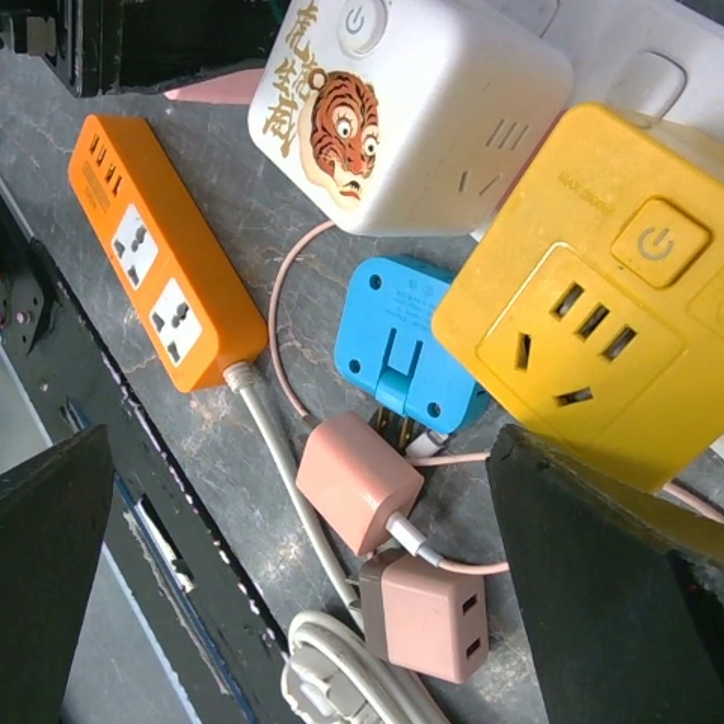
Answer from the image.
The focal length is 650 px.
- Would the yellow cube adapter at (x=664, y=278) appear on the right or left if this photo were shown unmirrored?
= right
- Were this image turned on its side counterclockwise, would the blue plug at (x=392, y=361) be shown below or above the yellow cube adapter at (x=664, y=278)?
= below
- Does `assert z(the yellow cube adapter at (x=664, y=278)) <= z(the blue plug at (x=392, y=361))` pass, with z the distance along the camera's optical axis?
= yes
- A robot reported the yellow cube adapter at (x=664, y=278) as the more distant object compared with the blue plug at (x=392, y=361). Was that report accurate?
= no
